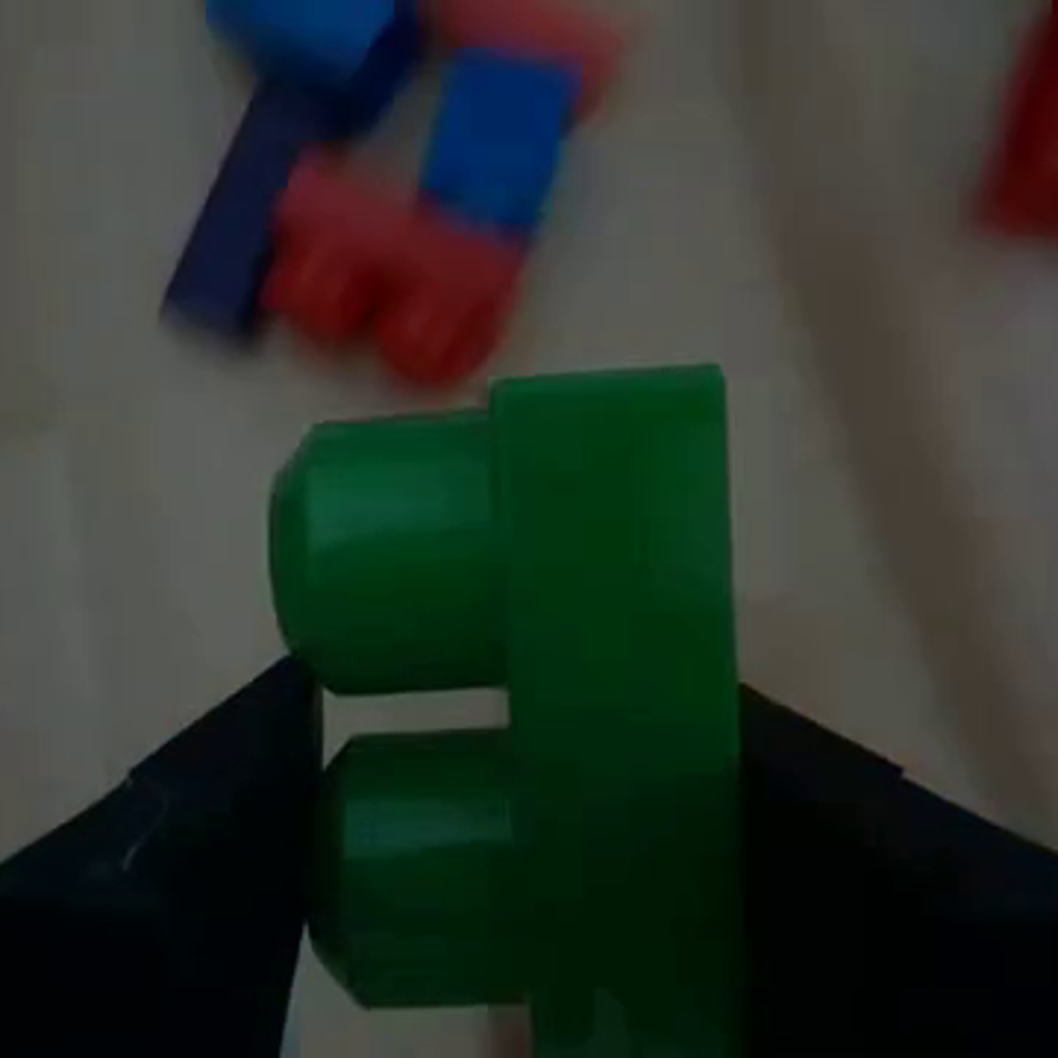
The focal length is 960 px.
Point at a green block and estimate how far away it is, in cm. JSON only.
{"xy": [501, 542], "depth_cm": 8.3}
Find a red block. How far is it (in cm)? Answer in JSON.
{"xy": [383, 265], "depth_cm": 24.0}
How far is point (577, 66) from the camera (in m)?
0.264
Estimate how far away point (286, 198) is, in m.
0.244
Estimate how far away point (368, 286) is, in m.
0.245
